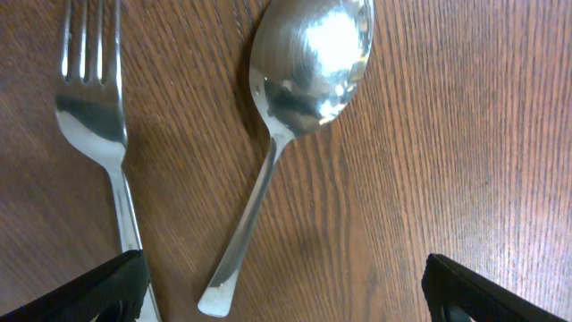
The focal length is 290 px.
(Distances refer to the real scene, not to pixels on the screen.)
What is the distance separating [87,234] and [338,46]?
0.513ft

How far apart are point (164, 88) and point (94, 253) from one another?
106mm

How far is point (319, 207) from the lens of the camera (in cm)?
14.3

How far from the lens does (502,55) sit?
0.113 metres

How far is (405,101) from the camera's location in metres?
0.121

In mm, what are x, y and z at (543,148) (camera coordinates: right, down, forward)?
(116, -5, 128)

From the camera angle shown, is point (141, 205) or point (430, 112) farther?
point (141, 205)

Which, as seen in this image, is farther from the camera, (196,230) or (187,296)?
(187,296)

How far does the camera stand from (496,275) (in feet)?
0.522

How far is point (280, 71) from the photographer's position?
0.350 feet

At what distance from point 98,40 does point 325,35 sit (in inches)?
3.29

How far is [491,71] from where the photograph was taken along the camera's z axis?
115 mm

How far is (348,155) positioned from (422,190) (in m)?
0.041

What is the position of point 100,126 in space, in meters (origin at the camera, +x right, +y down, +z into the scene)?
(-0.070, -0.013, 0.110)

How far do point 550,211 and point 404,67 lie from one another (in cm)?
10.7

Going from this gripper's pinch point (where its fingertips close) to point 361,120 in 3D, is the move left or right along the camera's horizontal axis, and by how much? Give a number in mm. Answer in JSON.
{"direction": "right", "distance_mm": 34}

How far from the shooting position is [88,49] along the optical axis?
0.350ft

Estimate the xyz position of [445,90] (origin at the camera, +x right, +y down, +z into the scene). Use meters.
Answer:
(0.067, -0.028, 0.119)

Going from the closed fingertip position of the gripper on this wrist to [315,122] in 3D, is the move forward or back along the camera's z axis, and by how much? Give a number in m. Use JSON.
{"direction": "forward", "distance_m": 0.017}

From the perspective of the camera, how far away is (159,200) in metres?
0.144

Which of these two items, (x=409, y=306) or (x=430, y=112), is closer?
(x=430, y=112)

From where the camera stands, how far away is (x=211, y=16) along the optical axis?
109 mm

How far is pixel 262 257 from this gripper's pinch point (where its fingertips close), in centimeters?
6.6

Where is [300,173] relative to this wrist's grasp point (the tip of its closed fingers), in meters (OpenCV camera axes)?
(0.008, -0.028, 0.041)

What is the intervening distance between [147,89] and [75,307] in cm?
8.5
